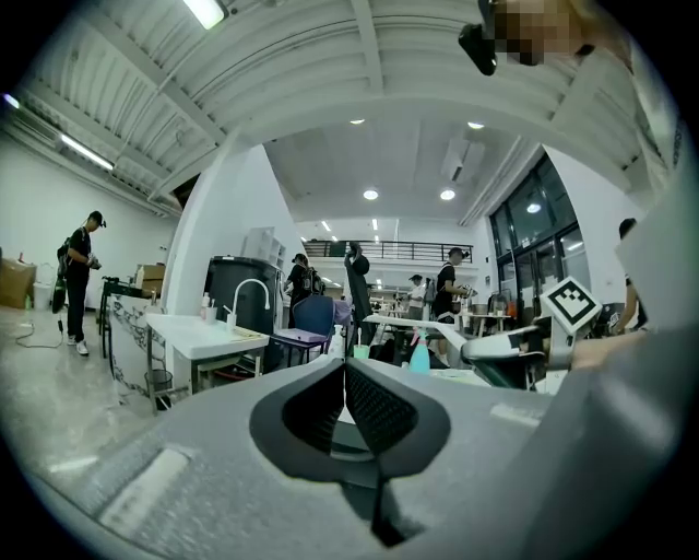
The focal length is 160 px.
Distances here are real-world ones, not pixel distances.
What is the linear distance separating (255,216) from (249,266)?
2.02 meters

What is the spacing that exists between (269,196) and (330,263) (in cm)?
413.8

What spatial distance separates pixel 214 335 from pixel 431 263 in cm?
685.2

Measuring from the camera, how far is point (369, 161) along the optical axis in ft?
15.23

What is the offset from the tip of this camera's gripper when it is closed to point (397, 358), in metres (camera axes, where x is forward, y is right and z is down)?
(0.493, 0.196, 0.264)

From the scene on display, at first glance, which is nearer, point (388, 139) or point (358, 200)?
point (388, 139)

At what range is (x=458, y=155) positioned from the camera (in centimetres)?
354.6

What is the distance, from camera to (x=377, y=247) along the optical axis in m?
6.81

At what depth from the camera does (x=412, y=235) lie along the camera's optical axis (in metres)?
6.46

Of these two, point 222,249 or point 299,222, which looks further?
point 299,222

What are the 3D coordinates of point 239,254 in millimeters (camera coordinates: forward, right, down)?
(2461, -1755, -401)

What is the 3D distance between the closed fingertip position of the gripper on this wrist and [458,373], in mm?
695

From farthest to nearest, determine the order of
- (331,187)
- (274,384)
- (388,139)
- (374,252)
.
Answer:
(374,252), (331,187), (388,139), (274,384)

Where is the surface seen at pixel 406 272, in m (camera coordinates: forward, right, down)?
(6.285, 2.419, -0.219)

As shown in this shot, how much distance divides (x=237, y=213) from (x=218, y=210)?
1259mm

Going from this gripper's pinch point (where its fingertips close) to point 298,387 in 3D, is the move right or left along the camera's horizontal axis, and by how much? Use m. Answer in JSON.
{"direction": "left", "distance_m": 0.030}

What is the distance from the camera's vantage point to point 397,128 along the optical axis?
11.335 feet

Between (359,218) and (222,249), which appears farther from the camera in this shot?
(359,218)

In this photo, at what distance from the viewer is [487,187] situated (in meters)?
3.83

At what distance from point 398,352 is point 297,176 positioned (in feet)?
21.76

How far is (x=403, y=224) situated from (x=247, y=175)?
6.00m

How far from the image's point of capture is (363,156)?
4515 mm

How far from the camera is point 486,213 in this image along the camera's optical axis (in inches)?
189.02

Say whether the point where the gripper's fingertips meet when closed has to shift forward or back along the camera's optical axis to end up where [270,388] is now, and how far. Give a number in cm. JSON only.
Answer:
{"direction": "back", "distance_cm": 4.4}

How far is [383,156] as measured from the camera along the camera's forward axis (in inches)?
172.89

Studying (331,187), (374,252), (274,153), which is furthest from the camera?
(374,252)

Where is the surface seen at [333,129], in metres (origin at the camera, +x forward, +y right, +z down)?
(3.736, -0.333, -4.212)
